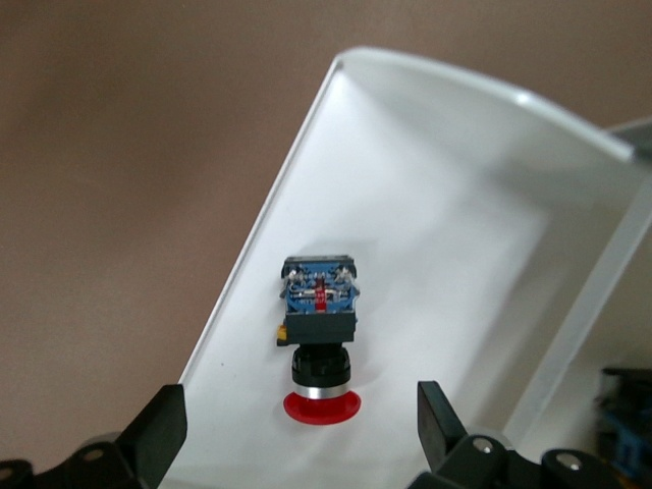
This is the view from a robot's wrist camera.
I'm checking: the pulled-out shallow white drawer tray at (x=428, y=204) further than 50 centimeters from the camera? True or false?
False.
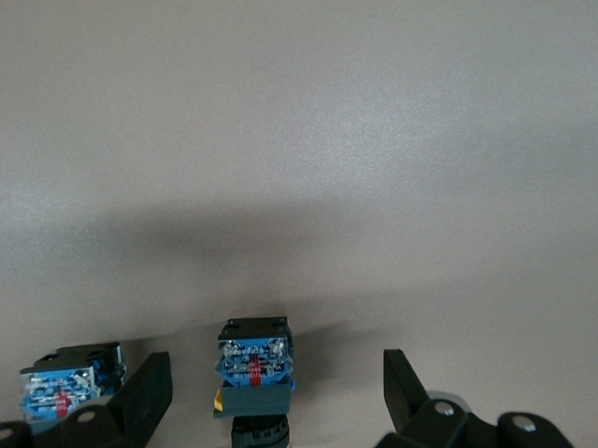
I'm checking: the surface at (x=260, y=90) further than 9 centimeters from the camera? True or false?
True.
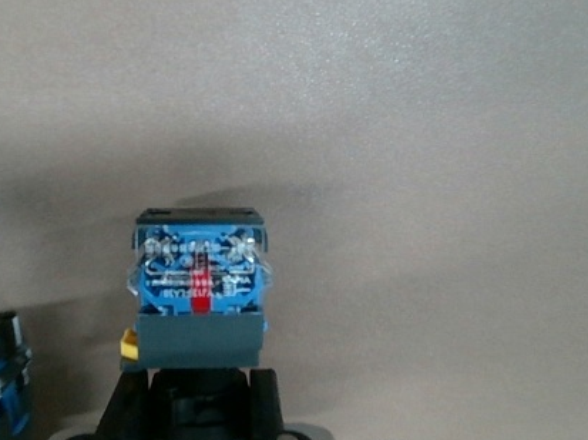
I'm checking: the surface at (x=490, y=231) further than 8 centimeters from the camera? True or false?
True.
